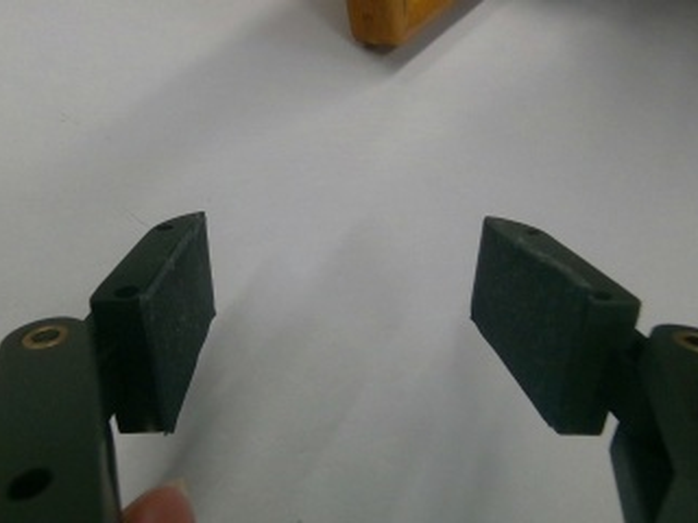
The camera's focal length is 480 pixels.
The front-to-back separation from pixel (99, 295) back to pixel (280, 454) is 4.1 centimetres.
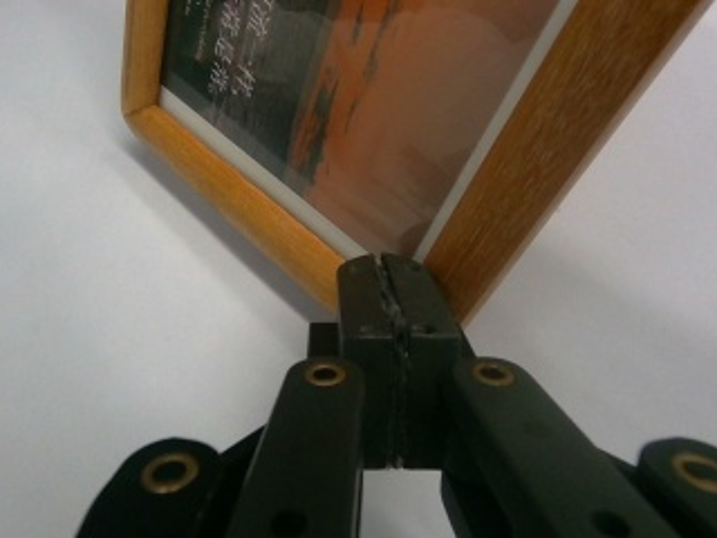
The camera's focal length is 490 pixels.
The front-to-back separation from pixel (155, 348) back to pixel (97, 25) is 6.3 centimetres.
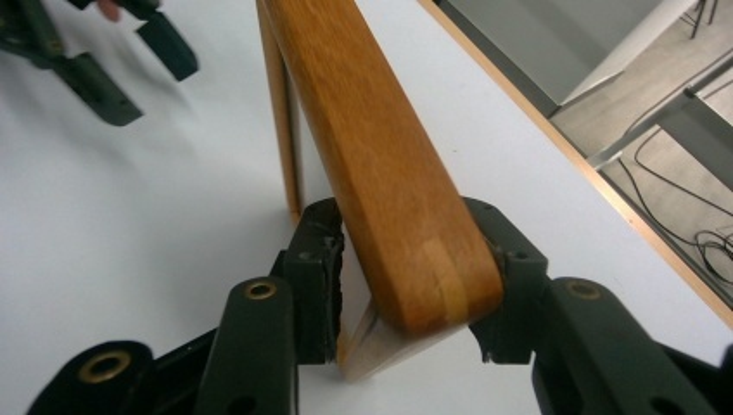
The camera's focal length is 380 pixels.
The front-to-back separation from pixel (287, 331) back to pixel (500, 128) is 32.3 centimetres.
